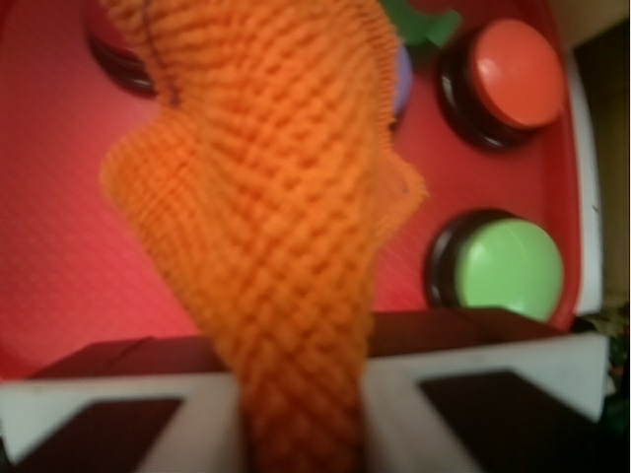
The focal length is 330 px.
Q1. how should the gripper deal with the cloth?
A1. Pinch it firmly by a fold and lift it slowly so it doesn't drag the things around it.

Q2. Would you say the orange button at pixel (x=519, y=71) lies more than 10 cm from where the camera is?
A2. yes

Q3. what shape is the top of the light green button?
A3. It's round, with a slightly domed top.

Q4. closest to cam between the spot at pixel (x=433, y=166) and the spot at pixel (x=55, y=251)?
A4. the spot at pixel (x=55, y=251)

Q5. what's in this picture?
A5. A textured orange cloth hangs in front of a red tray holding some round coloured buttons on dark bases, with pale gripper parts along the bottom edge.

